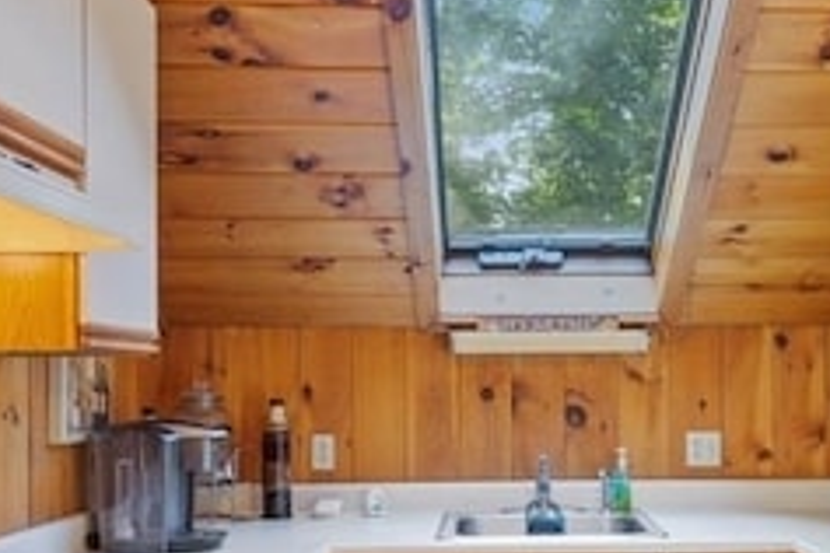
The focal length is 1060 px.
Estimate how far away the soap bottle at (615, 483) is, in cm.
306.4
